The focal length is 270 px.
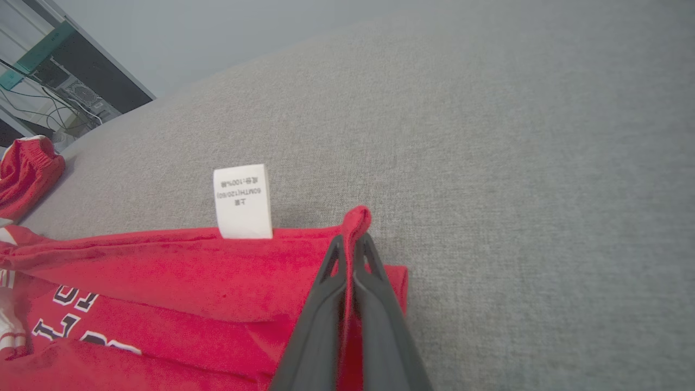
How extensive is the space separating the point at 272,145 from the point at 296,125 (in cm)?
2.2

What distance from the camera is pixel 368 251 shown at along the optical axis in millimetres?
92

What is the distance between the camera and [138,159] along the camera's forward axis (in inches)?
10.85

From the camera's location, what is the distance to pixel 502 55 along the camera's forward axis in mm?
159

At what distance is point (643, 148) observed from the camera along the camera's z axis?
0.10 metres

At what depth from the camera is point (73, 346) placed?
15.2 cm

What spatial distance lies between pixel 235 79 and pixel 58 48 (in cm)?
152.4

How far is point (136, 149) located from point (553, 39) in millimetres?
386

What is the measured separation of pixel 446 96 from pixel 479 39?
0.06m

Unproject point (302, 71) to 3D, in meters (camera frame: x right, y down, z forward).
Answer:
(-0.041, -0.132, 0.241)

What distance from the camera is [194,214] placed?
18.5 cm

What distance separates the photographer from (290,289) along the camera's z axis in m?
0.12

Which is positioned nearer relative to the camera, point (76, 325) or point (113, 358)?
point (113, 358)

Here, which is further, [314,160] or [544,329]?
[314,160]

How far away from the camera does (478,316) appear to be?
0.10 metres

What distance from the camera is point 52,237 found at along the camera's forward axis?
0.878ft

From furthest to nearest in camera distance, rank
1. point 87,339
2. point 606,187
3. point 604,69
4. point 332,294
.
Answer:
point 87,339 > point 604,69 > point 606,187 > point 332,294

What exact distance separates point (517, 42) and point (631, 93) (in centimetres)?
7.2

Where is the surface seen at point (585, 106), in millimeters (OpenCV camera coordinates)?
(112, -52, 122)

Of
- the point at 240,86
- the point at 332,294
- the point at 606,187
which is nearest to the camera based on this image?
the point at 332,294

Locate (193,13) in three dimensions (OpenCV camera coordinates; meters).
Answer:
(-0.345, -0.458, 0.583)

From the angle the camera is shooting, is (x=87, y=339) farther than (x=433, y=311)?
Yes

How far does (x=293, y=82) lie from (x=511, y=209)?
205mm
